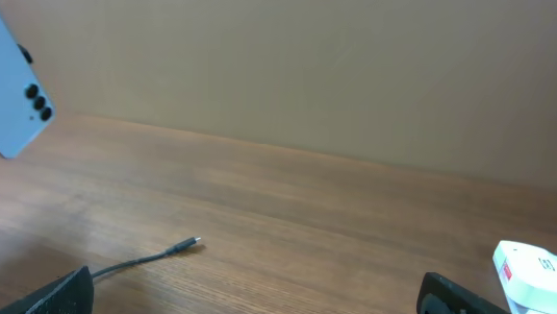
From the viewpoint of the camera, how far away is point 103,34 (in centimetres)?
67.1

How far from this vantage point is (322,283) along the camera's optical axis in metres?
0.339

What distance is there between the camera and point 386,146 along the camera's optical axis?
595 millimetres

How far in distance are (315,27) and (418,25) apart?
5.94 inches

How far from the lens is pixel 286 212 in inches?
17.65

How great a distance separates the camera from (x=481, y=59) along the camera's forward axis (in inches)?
19.89

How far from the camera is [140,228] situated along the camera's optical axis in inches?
15.58

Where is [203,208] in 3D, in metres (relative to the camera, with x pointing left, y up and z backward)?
(0.101, -0.069, -0.447)

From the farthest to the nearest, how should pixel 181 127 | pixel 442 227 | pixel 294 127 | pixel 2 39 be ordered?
pixel 181 127, pixel 294 127, pixel 442 227, pixel 2 39

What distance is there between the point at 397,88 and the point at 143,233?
43.5cm

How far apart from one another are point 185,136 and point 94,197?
25.2 centimetres

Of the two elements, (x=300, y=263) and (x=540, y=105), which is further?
(x=540, y=105)

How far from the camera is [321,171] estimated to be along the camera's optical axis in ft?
1.850

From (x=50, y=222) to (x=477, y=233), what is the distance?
0.531m

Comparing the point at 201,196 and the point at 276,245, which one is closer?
the point at 276,245

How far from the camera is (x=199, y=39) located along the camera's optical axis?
0.616m

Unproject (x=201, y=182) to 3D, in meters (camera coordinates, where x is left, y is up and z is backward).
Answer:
(0.118, -0.038, -0.508)
